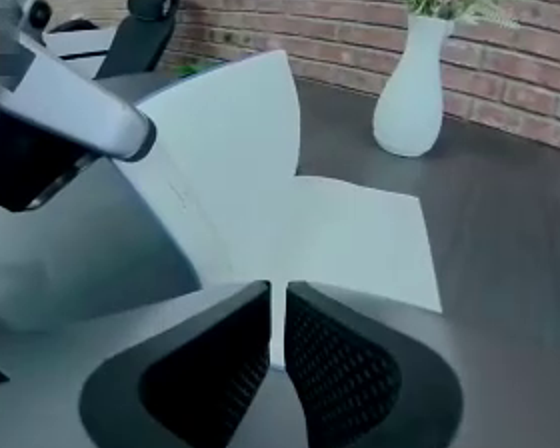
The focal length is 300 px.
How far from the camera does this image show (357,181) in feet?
1.22

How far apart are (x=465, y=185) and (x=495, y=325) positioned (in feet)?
0.74

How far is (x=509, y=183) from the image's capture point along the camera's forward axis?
387 millimetres

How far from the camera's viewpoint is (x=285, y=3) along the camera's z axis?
725mm

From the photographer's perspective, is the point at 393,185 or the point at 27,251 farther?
the point at 393,185

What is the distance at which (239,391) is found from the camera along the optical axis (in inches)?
3.92

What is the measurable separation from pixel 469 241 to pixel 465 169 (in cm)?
18.1

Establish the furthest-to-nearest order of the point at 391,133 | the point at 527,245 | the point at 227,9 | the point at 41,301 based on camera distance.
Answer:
the point at 227,9, the point at 391,133, the point at 527,245, the point at 41,301

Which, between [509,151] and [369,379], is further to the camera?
[509,151]

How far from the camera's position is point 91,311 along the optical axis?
204 mm

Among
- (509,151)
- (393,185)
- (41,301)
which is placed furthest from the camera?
(509,151)

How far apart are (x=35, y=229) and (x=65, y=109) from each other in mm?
220

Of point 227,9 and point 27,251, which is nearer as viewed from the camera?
point 27,251

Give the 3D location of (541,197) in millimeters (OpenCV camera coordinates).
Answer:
(372, -16, 358)

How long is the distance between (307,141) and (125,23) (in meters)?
1.11

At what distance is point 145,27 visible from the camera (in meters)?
0.86

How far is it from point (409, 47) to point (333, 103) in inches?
11.21

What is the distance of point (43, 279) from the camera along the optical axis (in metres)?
0.22

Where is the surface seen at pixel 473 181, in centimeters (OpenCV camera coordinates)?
(27.6, -4.9, 38.9)

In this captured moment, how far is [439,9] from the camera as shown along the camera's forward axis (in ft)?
0.96

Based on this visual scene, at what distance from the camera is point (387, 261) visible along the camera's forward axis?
26.0 cm

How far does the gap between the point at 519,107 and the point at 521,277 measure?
0.50 meters

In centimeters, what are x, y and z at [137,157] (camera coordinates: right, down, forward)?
(-6.3, -2.7, 12.4)
